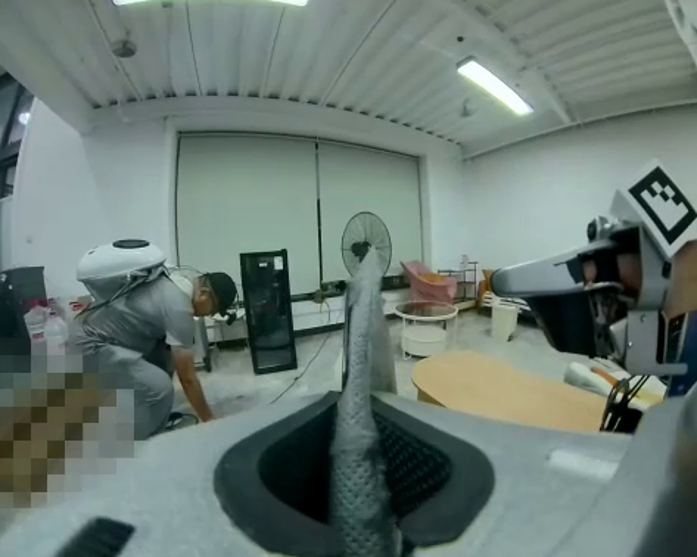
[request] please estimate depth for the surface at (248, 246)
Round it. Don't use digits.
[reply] Two hundred sixty-two centimetres
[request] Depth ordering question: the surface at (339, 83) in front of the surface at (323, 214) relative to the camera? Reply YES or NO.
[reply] YES
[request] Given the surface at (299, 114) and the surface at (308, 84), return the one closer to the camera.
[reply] The surface at (308, 84)
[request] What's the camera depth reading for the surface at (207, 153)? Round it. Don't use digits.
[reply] Two hundred twenty-seven centimetres
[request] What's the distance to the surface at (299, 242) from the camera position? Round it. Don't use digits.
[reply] Two hundred ninety centimetres
